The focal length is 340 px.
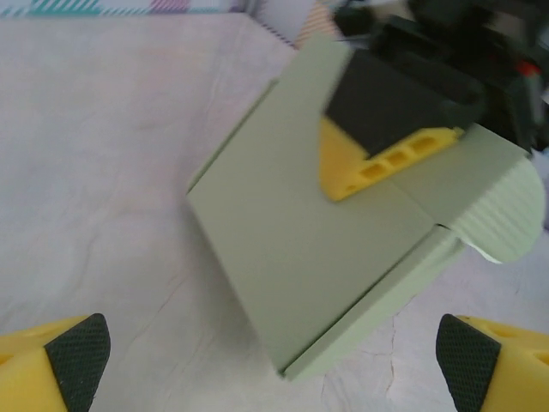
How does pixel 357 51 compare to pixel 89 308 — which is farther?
pixel 89 308

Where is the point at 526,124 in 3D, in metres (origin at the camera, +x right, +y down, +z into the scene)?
(0.108, -0.035, 0.140)

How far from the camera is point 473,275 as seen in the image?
0.37m

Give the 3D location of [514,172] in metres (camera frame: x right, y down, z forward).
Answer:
(0.093, -0.013, 0.126)

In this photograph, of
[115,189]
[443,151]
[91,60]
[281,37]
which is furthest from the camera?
[281,37]

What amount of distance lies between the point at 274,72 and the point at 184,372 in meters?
0.45

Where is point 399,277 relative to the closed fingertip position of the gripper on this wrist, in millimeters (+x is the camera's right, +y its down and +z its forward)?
(53, -6, 47)

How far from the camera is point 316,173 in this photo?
0.18 m

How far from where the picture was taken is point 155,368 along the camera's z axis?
0.587 feet

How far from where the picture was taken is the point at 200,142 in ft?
1.06

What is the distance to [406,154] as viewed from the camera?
0.465 feet

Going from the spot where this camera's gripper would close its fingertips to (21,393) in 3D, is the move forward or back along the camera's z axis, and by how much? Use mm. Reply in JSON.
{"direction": "back", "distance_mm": 31}

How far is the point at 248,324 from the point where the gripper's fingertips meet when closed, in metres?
0.13

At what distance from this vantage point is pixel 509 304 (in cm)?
36.4

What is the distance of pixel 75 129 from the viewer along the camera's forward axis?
0.878 ft

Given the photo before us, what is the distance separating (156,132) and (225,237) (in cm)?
15.2

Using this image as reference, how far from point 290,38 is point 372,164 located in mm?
645

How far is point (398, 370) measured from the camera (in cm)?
24.4

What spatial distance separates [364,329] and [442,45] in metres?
0.13

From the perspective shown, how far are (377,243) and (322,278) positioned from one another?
0.03 m

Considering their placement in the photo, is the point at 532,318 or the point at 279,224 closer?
the point at 279,224

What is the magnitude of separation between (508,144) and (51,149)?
27.8 cm

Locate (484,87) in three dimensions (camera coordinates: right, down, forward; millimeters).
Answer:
(84, -47, 131)

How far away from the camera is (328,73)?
0.20 metres

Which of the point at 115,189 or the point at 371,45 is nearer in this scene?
the point at 371,45

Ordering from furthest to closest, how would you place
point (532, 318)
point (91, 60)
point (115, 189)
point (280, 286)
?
point (532, 318) > point (91, 60) > point (115, 189) > point (280, 286)

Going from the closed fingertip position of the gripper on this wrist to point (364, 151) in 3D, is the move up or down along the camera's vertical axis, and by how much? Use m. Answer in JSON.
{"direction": "up", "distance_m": 0.058}
